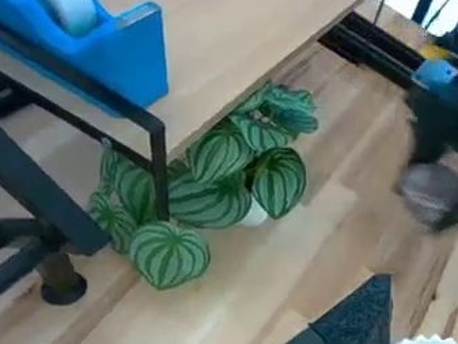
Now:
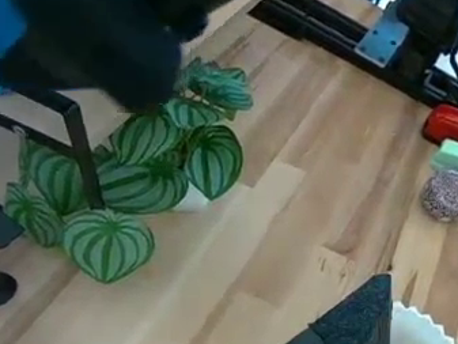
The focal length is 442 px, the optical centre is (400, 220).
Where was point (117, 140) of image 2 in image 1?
[193, 157]
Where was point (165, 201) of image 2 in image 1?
[229, 217]
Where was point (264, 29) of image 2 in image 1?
[326, 53]
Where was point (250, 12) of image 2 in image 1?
[319, 38]
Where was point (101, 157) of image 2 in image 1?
[177, 171]
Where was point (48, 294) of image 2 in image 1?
[112, 296]
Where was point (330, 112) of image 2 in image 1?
[384, 137]
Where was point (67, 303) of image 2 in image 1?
[129, 307]
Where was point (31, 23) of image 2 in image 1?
moved
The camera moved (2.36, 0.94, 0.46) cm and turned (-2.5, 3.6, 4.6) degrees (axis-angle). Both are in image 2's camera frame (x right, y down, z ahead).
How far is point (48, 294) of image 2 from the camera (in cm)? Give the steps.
Same point in image 1: (112, 296)
Lens distortion: too large to triangulate
Depth ≈ 34.6 cm
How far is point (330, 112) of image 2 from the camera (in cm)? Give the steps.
Same point in image 1: (384, 137)
Lens distortion: small
Corrected for the turn = (384, 137) rotated by (2.5, -3.6, -4.6) degrees = (348, 119)
Shift in x = 348 - 330 = 18 px
Pixels from centre = 348 - 400 = -52 px
Depth = (focal length * move right - pixels from centre * move ahead) / shift = (442 * 2.36 - (-52) * 0.46) / 18 = (1043.12 - (-23.92)) / 18 = 1067.04 / 18 = 59.3 cm
